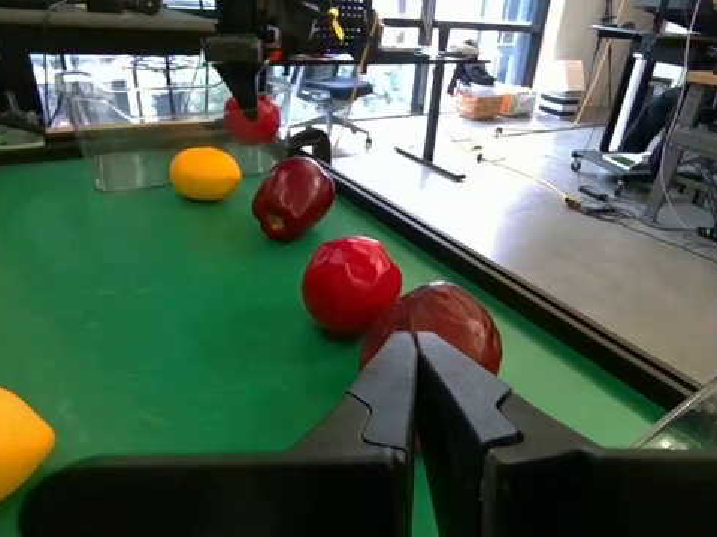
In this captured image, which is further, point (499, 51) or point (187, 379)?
point (499, 51)

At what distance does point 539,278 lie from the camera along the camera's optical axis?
7.306ft

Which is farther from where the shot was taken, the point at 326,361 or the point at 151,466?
the point at 326,361

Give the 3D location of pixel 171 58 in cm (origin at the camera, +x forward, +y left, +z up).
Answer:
(103.4, 39.8, 44.6)

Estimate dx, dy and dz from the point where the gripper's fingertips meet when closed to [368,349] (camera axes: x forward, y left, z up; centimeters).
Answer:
(14.7, 0.9, -2.5)

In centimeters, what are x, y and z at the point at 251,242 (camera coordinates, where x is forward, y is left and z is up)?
(46.5, 10.1, 2.5)

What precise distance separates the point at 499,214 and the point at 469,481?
9.619 ft

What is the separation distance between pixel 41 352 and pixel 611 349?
38.1 centimetres

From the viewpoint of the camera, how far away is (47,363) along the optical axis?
305 mm

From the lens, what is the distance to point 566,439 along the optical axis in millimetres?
59

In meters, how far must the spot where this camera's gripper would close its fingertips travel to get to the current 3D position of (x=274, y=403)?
0.200

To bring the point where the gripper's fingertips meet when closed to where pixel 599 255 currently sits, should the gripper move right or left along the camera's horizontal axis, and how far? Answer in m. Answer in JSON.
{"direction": "right", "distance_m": 1.245}

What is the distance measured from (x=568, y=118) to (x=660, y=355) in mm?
4211

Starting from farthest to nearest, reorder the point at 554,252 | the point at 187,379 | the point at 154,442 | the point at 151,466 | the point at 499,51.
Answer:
the point at 499,51, the point at 554,252, the point at 187,379, the point at 154,442, the point at 151,466

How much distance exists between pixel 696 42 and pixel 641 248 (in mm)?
1232

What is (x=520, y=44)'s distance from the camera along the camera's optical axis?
17.049 feet

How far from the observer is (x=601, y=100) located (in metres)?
5.239

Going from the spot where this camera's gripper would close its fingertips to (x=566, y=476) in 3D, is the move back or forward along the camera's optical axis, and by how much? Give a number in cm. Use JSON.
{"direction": "back", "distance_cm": 6.9}

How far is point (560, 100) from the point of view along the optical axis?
5281 millimetres

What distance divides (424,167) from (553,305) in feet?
10.648

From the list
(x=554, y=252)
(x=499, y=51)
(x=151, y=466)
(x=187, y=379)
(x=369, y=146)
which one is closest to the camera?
(x=151, y=466)

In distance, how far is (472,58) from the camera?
3080 mm

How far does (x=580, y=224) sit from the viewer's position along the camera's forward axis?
2.794m

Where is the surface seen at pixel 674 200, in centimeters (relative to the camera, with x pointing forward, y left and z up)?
(321.1, -217.3, 46.7)

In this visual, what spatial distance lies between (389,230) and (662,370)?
28.1 centimetres

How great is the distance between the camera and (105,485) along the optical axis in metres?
0.035
